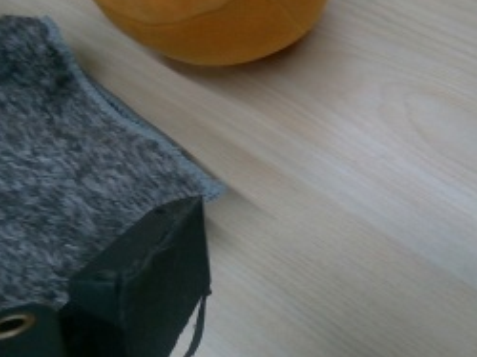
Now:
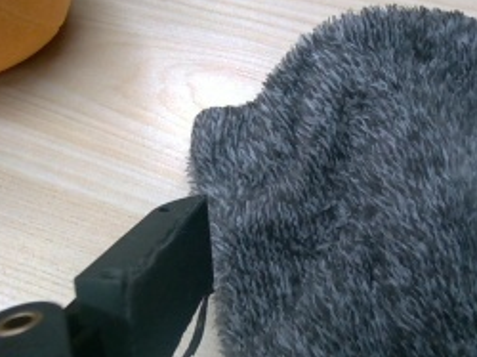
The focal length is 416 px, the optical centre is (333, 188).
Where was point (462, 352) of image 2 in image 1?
out of view
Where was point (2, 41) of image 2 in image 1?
[273, 39]
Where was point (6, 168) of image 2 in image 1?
[242, 145]
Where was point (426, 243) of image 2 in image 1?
out of view
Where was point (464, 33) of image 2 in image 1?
moved
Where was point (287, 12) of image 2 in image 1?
out of view
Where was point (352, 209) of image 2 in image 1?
out of view
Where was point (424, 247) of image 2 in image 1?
out of view
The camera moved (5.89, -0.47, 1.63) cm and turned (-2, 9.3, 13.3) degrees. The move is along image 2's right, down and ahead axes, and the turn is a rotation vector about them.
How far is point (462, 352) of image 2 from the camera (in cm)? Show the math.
Same point in image 1: out of view, so can't triangulate
Depth by eye ≈ 12.5 cm
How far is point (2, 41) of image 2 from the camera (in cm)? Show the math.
Same point in image 1: (273, 39)
Lens distortion: small
With the camera's turn undone = (273, 39) rotated by (2, -9.3, -13.3) degrees = (164, 42)
Shift in x = 164 - 2 = 162 px
Pixels from centre = 164 - 333 = -169 px
Depth = (focal length · move right - pixels from centre · move ahead) / shift = (416 · 5.89 - (-169) · 1.63) / 162 = (2450.24 - (-275.47)) / 162 = 2725.71 / 162 = 16.8 cm
